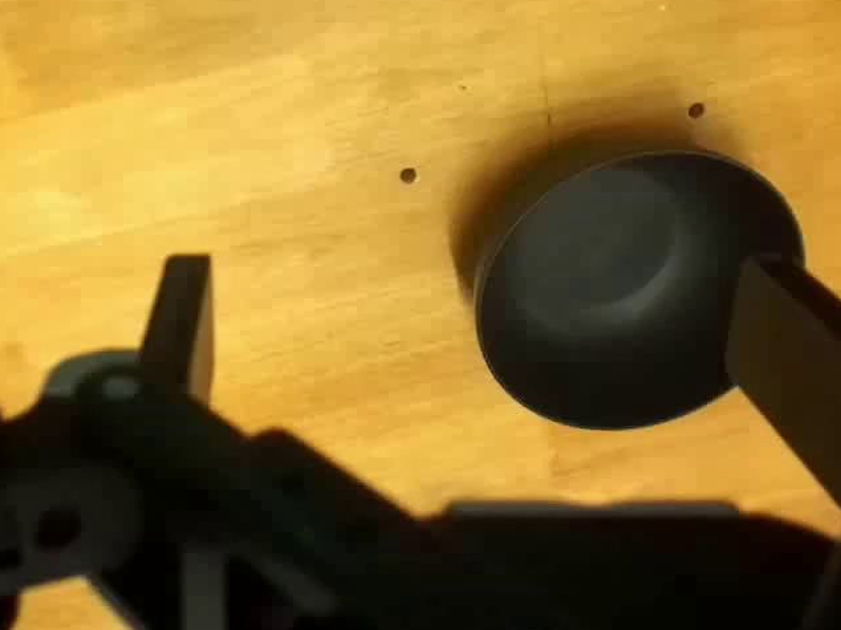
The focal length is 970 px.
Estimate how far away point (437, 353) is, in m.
0.59
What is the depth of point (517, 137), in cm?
53.2
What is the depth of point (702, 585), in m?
0.09
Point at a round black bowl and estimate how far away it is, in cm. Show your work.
Location: (626, 239)
Endpoints: (639, 154), (639, 426)
Span in the image = 426 - 154 = 272 px
Real span ≈ 15.6 cm
Depth = focal length · real span / span in the image = 970 · 15.6 / 272 = 55.6 cm
